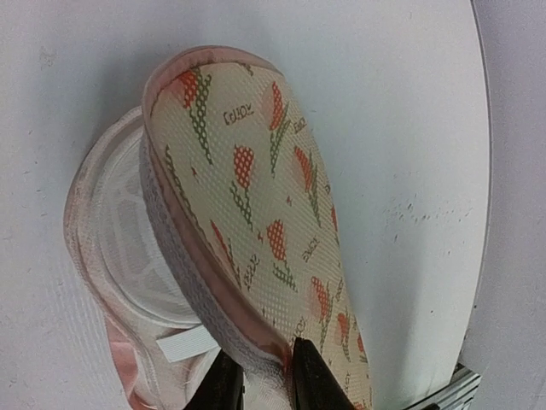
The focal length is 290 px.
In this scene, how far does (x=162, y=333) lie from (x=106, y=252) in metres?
0.074

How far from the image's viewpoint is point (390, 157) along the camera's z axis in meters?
0.252

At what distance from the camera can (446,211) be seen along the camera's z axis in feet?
0.933

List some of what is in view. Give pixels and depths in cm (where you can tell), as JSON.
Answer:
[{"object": "white elastic strap", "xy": [183, 344], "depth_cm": 20.6}, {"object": "lid", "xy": [257, 206]}]

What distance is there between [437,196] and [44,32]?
395mm

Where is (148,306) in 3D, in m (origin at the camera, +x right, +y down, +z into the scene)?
(-0.086, 0.072, 0.192)

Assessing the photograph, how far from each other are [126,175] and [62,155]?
5.4cm

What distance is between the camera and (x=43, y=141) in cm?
16.9

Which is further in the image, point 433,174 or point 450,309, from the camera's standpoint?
point 450,309

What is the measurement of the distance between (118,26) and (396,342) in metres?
0.407

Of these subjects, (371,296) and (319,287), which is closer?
(319,287)

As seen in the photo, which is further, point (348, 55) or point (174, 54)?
point (348, 55)

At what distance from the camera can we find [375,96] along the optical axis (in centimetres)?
24.1

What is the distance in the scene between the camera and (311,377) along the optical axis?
6.9cm

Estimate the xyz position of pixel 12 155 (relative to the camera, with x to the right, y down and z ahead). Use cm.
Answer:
(-19.3, -3.8, 16.2)

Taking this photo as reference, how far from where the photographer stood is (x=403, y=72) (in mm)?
247

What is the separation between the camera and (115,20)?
172 millimetres

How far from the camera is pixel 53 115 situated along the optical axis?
169 mm
